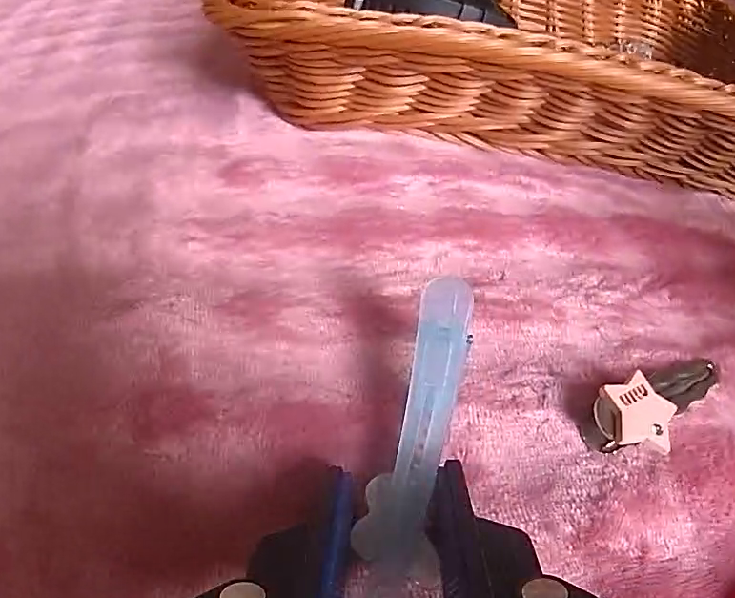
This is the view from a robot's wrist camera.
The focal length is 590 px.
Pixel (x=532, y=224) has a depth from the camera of 8 in.
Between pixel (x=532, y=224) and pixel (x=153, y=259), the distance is 5 in.
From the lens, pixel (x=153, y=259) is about 7 in away.
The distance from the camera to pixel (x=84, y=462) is 5 in.
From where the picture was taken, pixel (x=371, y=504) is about 5 in away.
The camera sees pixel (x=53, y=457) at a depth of 5 in.
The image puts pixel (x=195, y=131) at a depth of 9 in.
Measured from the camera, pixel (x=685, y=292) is 7 in away.
